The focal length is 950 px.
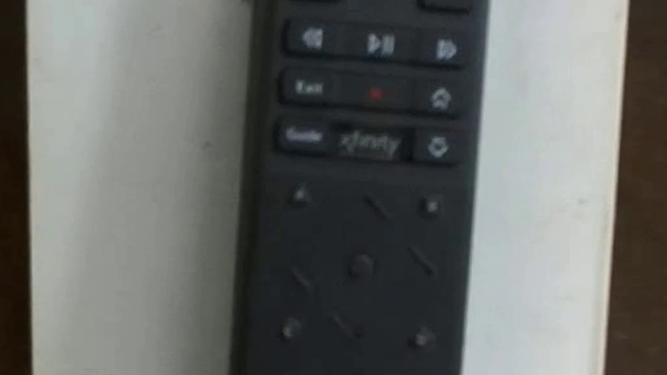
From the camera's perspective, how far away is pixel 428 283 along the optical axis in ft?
0.626

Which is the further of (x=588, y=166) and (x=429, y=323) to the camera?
(x=588, y=166)

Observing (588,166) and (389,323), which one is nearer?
(389,323)

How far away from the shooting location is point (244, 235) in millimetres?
186

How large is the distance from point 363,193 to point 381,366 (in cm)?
3.4

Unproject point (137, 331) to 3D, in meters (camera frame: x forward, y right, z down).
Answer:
(0.201, -0.042, 0.031)

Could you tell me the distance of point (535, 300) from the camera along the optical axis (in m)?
0.218

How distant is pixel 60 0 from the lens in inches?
7.63

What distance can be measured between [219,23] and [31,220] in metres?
0.057

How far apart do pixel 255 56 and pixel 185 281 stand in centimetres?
5.0

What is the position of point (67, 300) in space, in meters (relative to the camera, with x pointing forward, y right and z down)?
(0.198, -0.057, 0.024)

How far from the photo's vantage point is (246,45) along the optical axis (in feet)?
0.658

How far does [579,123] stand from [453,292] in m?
0.051

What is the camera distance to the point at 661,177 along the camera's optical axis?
22.6 cm

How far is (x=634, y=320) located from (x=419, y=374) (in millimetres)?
62

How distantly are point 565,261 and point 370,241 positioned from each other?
0.053 m

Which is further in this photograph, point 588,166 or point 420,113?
point 588,166

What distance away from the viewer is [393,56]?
189 millimetres

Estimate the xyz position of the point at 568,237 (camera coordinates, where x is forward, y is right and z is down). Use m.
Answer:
(0.218, 0.050, 0.011)

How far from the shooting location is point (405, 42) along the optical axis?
18.9 cm

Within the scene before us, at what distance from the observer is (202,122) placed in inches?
7.86
